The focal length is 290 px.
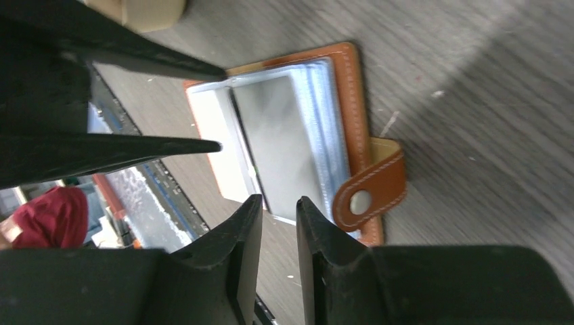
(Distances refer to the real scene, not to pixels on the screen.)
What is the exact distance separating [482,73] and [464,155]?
0.029 m

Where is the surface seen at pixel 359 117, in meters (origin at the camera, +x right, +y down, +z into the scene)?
(0.033, -0.021, 0.125)

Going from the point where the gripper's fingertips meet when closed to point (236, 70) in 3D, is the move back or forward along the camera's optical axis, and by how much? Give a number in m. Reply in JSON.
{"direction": "forward", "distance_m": 0.030}

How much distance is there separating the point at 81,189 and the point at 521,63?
4.447ft

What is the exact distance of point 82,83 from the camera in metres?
0.158

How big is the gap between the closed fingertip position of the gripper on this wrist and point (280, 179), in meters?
0.029

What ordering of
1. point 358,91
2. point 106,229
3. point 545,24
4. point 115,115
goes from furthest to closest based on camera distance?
1. point 106,229
2. point 115,115
3. point 358,91
4. point 545,24

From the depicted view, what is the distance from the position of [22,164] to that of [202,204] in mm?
235

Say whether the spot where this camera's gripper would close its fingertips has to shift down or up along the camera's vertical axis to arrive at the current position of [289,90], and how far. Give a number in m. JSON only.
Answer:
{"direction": "up", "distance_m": 0.055}

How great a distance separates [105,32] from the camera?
0.380 feet

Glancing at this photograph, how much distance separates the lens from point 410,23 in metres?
0.101

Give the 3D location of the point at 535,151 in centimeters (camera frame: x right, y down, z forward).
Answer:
(7.9, -0.5, 9.1)

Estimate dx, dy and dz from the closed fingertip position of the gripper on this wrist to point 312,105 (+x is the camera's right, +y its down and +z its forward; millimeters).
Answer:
(16, -46, -16)

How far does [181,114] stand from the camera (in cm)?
27.6

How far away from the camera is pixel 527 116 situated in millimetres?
89

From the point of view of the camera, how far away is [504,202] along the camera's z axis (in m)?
0.103

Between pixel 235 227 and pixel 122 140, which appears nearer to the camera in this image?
pixel 235 227

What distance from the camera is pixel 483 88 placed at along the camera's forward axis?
94mm

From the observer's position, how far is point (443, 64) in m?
0.099

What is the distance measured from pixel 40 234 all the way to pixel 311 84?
128.9cm

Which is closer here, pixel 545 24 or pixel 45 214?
pixel 545 24

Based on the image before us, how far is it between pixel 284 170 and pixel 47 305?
0.470ft

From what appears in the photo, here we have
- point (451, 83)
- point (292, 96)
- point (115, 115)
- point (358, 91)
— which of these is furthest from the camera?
point (115, 115)

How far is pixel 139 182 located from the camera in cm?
51.2

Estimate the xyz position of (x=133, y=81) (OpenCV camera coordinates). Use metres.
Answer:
(-0.173, -0.097, 0.333)

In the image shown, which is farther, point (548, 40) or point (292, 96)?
point (292, 96)
